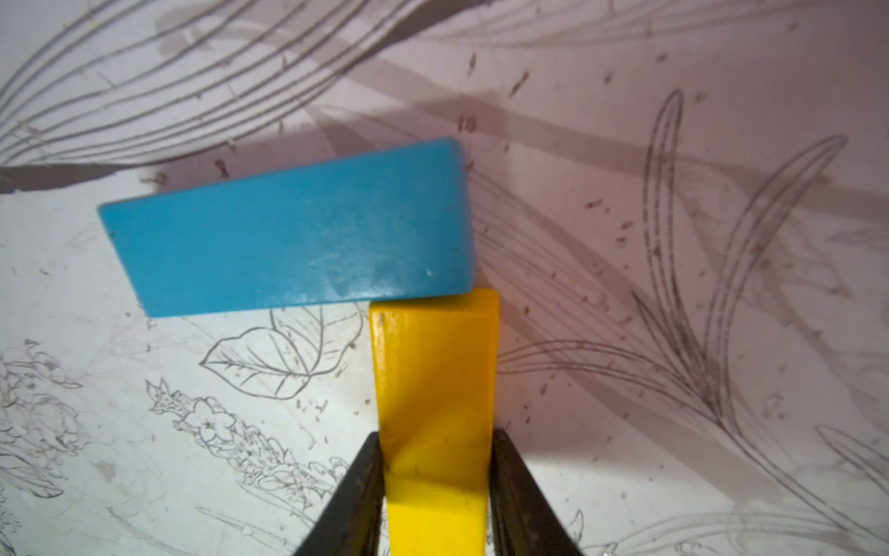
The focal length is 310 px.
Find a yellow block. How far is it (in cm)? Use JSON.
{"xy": [433, 338], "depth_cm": 7.4}
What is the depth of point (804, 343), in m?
0.07
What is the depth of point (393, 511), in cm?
9.1
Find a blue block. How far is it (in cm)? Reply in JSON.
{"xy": [353, 228], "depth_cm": 6.8}
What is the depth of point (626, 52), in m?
0.06
